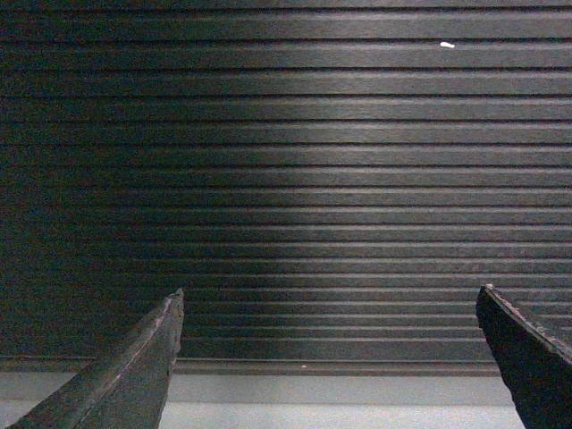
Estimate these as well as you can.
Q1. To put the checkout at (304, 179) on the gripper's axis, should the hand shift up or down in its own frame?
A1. down

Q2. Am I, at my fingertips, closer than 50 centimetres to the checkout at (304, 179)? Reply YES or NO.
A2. YES

